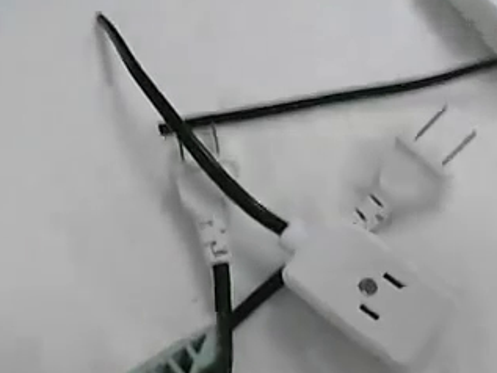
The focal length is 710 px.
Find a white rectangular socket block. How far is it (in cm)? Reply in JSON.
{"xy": [345, 273], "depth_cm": 19.8}
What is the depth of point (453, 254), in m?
0.216
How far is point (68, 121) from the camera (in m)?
0.240
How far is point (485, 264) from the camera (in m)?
0.214
